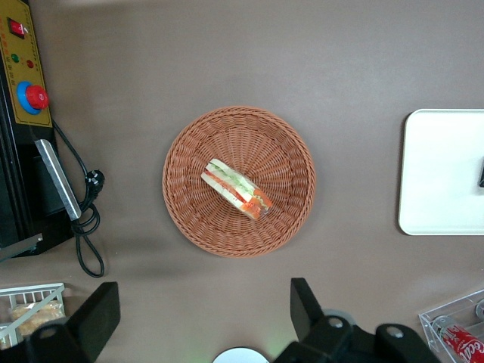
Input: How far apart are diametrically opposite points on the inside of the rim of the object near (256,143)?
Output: Approximately 10.8 inches.
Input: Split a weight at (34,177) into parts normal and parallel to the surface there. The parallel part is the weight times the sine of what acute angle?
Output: Approximately 89 degrees.
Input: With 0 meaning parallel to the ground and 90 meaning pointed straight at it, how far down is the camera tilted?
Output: Approximately 84 degrees.
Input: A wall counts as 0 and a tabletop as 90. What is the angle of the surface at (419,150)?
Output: Approximately 89 degrees.
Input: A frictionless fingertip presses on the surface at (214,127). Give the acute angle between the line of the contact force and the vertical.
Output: Approximately 54 degrees.
